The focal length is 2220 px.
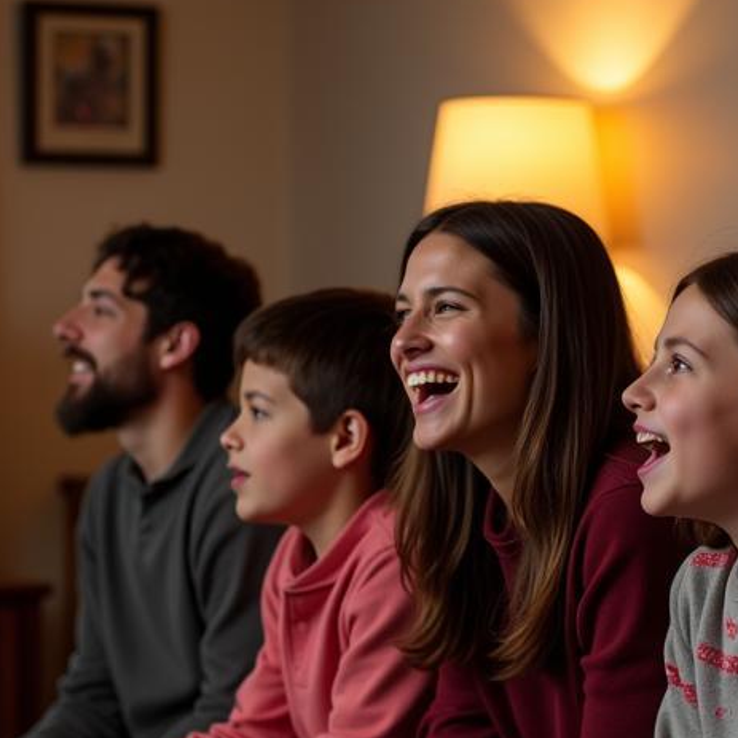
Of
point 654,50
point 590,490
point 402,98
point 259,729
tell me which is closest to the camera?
point 590,490

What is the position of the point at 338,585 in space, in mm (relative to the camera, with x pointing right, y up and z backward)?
(-35, -252, -2570)

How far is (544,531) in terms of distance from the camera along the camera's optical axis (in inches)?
85.1

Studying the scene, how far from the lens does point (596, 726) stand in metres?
2.03

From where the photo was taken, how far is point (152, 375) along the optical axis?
11.4 feet

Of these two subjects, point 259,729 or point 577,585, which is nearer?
point 577,585

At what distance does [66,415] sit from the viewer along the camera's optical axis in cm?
349

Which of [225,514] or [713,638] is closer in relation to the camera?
[713,638]

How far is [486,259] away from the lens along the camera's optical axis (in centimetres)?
229

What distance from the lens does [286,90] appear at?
6.47 m

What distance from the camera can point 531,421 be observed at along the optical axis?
7.23 ft

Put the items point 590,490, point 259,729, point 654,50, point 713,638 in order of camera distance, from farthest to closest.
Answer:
1. point 654,50
2. point 259,729
3. point 590,490
4. point 713,638

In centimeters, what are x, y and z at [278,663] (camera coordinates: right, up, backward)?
(-11, -36, -273)

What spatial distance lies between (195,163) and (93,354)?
114 inches

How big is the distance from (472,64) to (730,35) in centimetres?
107

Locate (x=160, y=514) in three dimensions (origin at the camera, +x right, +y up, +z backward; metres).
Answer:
(-0.31, -0.22, -3.31)

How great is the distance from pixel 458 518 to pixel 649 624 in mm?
332

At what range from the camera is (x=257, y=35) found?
643 cm

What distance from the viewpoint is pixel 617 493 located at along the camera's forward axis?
2.11 meters

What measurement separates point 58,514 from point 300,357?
357cm

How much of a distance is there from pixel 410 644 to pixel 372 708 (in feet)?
0.59

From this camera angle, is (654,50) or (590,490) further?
(654,50)

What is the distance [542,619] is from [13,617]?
350 cm
